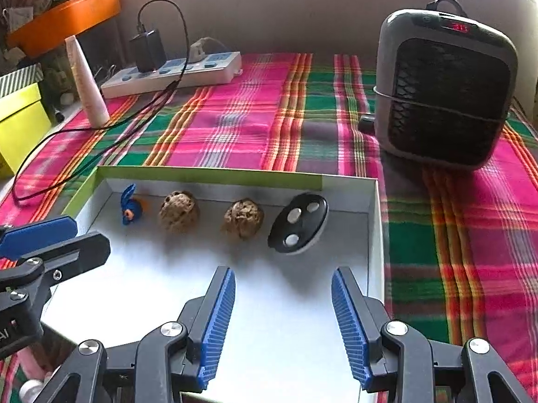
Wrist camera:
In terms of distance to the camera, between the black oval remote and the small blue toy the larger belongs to the small blue toy.
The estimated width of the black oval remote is 5cm.
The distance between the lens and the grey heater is 18cm.
